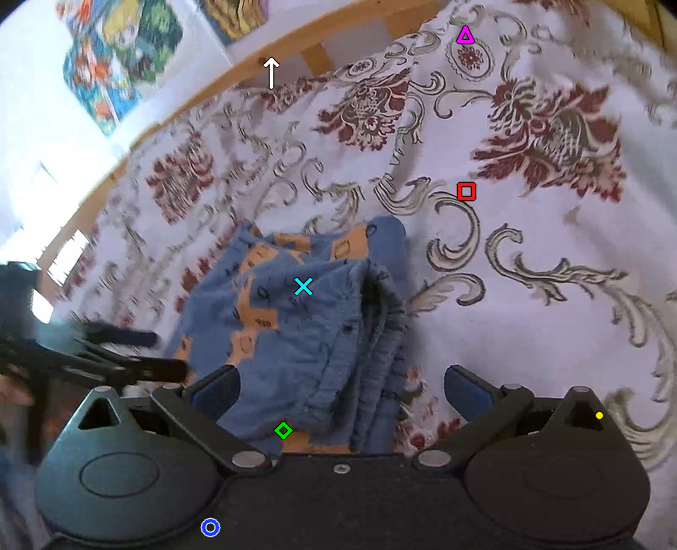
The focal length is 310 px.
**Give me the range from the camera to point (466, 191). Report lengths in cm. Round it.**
23

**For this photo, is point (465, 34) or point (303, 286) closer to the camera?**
point (303, 286)

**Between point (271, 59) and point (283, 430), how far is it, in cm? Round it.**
70

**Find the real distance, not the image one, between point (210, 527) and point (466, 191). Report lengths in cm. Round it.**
25

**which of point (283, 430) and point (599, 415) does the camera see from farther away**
point (283, 430)

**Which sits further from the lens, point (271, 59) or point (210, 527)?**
point (271, 59)

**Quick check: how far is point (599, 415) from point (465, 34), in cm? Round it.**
45

